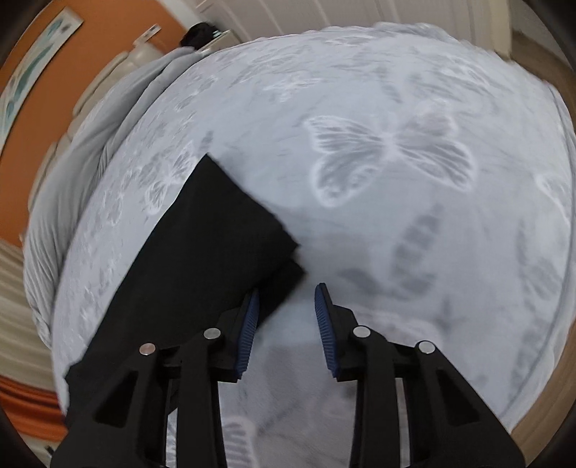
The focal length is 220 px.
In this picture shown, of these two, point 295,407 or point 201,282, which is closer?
point 295,407

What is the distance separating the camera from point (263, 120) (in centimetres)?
21.1

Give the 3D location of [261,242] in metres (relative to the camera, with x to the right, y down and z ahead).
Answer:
(-0.017, 0.005, 0.150)

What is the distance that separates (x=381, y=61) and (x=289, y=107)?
0.131 metres

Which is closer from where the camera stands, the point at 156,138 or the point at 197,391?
the point at 197,391

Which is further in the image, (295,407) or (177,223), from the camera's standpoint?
(177,223)

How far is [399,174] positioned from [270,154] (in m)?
0.109

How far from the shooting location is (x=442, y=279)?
9.5 centimetres

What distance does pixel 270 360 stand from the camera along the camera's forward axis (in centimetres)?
11.8

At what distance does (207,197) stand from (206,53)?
965mm

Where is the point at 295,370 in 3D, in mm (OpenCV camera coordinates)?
(5, 78, 110)

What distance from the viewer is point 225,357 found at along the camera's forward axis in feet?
0.232

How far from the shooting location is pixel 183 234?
0.616ft

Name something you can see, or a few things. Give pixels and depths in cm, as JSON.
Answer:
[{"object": "leg hems", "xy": [230, 230], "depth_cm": 16.6}]

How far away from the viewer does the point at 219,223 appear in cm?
17.4

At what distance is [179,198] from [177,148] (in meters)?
0.123

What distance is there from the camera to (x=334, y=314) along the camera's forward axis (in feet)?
0.291

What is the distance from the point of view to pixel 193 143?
25.8 cm
